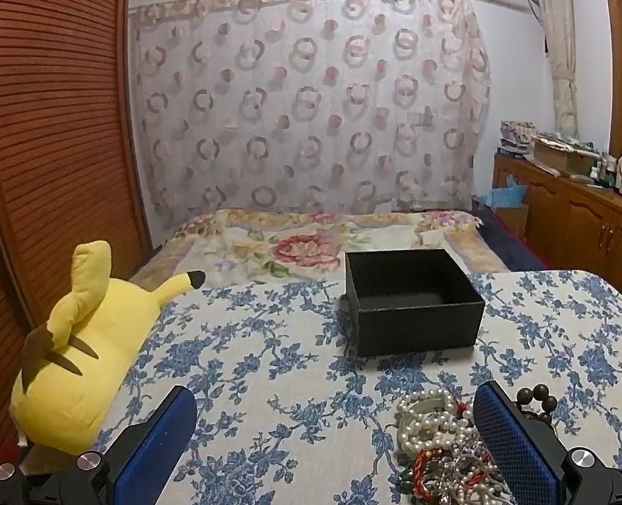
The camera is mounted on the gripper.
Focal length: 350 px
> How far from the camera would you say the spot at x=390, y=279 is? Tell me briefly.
The camera is 42.9 cm from the spot at x=390, y=279.
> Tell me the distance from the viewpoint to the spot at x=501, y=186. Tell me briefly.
It's 211.0 cm away.
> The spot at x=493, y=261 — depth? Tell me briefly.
Its depth is about 111.4 cm.
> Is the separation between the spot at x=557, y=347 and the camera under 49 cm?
Yes.
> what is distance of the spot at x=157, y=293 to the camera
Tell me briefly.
Around 69.9 cm.
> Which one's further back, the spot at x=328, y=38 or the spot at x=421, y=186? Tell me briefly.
Farther: the spot at x=421, y=186
